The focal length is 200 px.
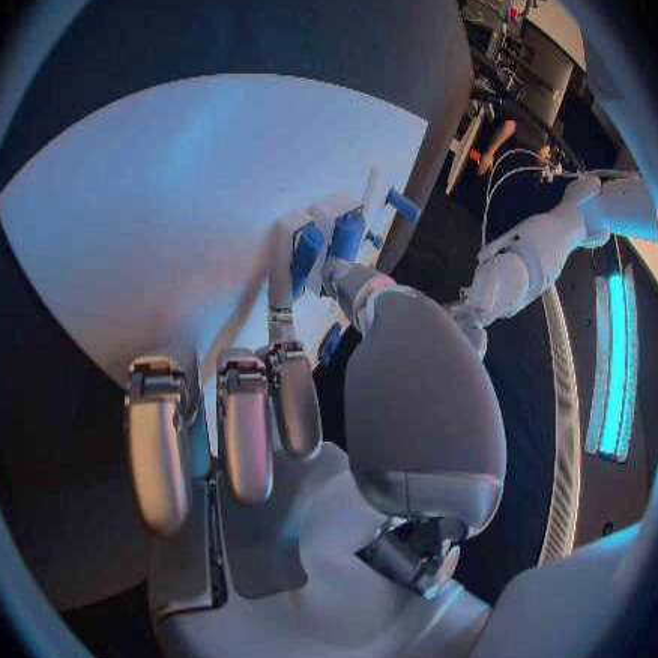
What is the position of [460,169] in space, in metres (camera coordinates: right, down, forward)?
(1.047, -1.002, 1.214)

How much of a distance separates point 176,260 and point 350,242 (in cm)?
11.2

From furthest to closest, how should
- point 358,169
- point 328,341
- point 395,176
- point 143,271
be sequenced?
point 328,341
point 395,176
point 358,169
point 143,271

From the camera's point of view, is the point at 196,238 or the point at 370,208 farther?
the point at 370,208

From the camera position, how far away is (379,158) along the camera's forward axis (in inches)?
6.66

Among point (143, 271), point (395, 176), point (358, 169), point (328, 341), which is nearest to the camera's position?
point (143, 271)

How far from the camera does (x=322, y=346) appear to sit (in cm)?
36.1

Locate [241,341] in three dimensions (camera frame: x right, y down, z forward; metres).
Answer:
(-0.068, 0.008, 0.147)

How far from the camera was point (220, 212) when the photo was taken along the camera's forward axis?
3.13 inches

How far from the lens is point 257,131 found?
0.232ft

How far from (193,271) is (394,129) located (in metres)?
0.208

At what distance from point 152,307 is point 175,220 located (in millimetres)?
34

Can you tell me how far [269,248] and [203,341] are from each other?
0.064 meters

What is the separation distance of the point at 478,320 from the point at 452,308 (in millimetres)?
61

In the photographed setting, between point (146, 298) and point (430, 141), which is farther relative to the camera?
point (430, 141)

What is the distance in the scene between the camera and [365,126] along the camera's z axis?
5.00 inches

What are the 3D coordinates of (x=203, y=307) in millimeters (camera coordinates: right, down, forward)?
(-70, -10, 99)

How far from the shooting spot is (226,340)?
13.1cm

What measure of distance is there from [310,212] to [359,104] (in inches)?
2.93

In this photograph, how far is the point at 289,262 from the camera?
0.414 feet

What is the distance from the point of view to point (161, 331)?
81 mm

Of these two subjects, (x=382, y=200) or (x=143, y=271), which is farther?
(x=382, y=200)

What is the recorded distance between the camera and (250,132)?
0.069 metres
